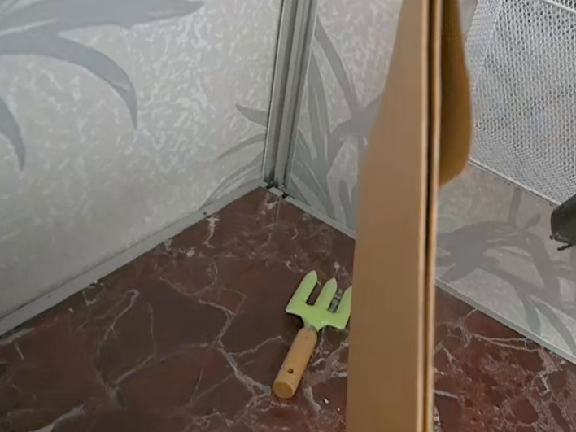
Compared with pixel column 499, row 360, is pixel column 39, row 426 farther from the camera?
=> no
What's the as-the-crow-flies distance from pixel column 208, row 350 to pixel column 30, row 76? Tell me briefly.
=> Looks like 28.3 centimeters.
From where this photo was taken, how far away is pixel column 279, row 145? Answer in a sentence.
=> It's 87.9 centimeters away.
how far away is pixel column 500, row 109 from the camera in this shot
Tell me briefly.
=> Estimated at 64.2 centimeters.
